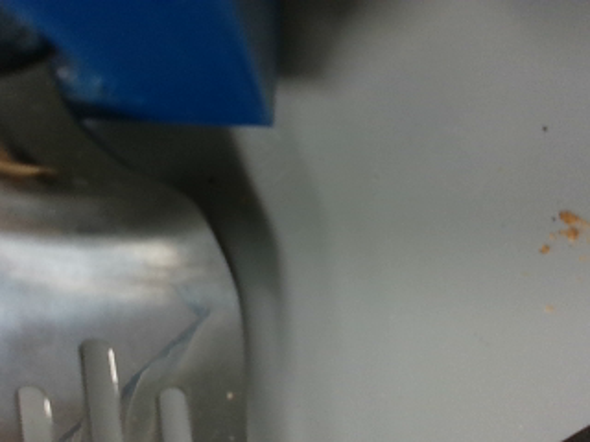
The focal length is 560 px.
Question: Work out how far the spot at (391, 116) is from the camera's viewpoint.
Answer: Approximately 8.0 cm

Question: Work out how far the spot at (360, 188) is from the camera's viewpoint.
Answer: Approximately 8.5 cm

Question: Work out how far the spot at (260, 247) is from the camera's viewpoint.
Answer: Approximately 8.9 cm

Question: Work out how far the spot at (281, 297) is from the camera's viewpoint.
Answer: Approximately 9.2 cm

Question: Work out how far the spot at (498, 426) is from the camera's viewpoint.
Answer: Approximately 10.5 cm

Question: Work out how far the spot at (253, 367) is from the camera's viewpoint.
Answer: Approximately 9.9 cm

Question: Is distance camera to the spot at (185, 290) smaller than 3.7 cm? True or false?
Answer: False

